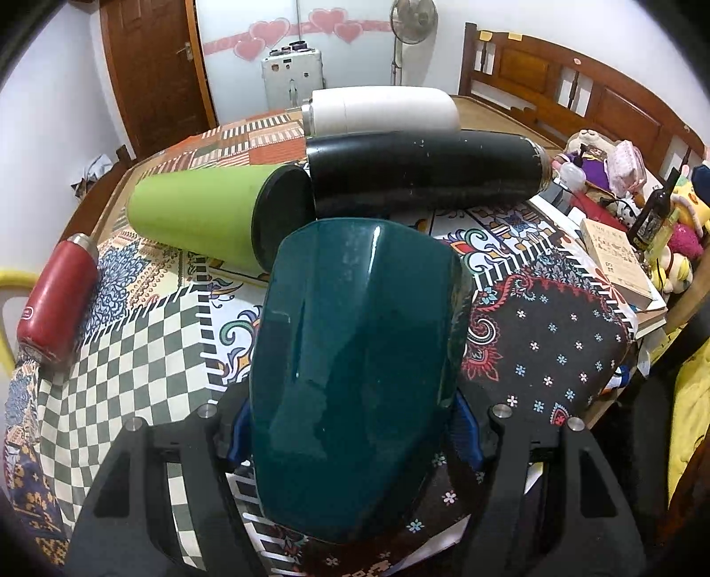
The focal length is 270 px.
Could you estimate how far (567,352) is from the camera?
12.1 centimetres

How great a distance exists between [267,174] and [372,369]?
111 millimetres

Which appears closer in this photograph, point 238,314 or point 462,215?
point 238,314

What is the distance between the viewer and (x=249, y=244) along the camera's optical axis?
0.13 m

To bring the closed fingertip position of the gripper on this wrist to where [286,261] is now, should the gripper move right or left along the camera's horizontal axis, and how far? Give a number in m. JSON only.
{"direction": "left", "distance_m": 0.020}

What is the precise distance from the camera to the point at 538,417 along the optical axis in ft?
0.33

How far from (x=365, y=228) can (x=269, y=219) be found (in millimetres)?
82

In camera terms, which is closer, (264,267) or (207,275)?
(264,267)

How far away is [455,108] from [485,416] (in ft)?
0.79

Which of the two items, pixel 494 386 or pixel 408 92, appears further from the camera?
pixel 408 92

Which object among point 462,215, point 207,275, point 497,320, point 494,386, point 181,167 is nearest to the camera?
point 494,386

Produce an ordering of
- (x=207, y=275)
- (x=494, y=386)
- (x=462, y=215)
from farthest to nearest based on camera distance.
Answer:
(x=462, y=215) → (x=207, y=275) → (x=494, y=386)

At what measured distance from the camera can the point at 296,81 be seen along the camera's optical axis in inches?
49.98

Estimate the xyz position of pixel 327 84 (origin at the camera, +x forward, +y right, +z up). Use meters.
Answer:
(1.642, -0.213, 1.520)

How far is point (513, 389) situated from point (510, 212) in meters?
0.16

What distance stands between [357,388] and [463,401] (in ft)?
0.14

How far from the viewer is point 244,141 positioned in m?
0.80

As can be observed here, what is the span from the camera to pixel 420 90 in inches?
7.59

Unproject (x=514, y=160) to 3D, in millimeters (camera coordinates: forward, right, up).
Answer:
(166, 121, 95)

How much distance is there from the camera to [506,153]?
0.539ft

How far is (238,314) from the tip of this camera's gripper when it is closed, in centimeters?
7.4

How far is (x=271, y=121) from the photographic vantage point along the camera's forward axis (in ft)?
3.05

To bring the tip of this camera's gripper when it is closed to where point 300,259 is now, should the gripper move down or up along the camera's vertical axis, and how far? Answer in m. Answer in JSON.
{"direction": "up", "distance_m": 0.042}

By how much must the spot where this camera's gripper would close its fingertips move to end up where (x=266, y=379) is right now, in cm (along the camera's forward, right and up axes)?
(-6.0, -2.5, 0.8)

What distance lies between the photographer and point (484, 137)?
0.17m

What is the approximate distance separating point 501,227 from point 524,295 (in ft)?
0.23

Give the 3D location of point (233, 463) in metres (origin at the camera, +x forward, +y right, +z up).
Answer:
(0.058, -0.034, -0.049)
